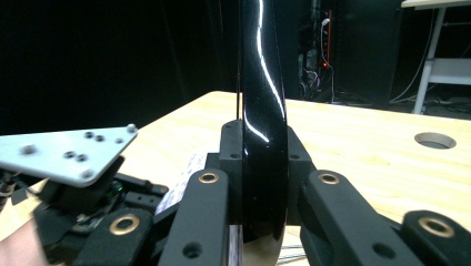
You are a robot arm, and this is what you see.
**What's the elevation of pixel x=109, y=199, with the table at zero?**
Its height is 11.7cm.

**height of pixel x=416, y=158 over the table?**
It's 0.0cm up.

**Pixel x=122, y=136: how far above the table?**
Its height is 16.3cm.

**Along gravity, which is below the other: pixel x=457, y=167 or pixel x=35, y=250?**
It's pixel x=457, y=167.

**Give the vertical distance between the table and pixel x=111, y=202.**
It's 11.5cm up.

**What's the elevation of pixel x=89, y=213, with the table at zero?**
It's 12.2cm up.

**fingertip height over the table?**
The tips are 17.1cm up.

